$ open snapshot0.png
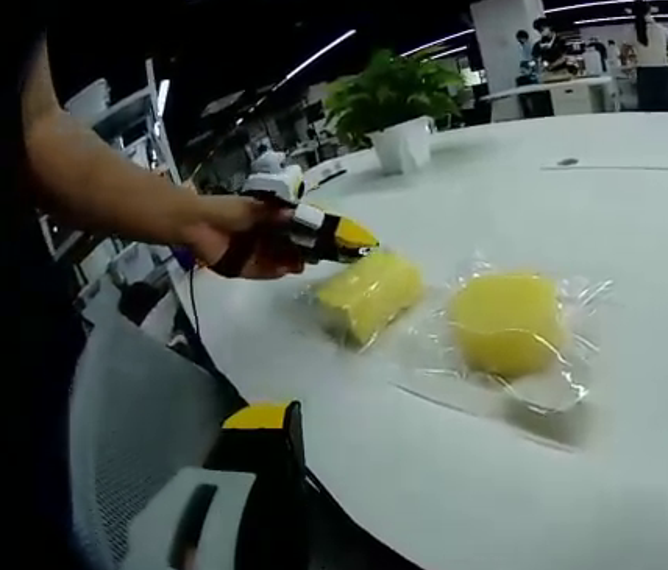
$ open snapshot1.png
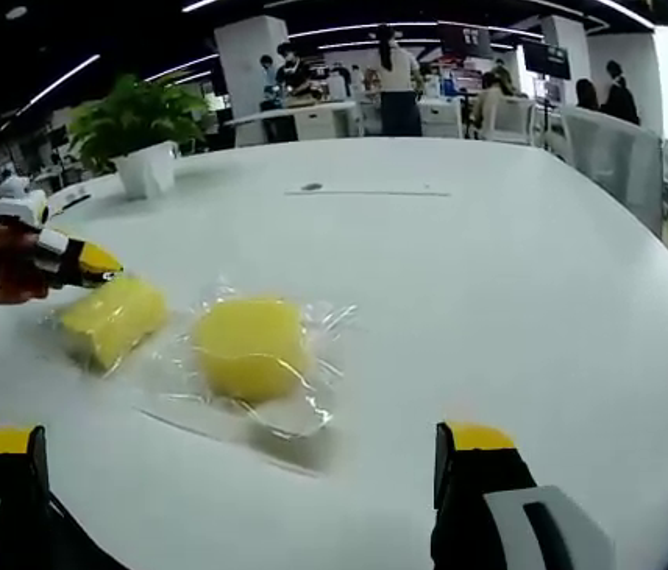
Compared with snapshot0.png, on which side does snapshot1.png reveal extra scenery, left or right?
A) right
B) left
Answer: A)
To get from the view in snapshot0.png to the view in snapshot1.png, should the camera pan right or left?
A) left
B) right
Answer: B)
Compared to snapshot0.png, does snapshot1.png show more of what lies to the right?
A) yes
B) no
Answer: A)
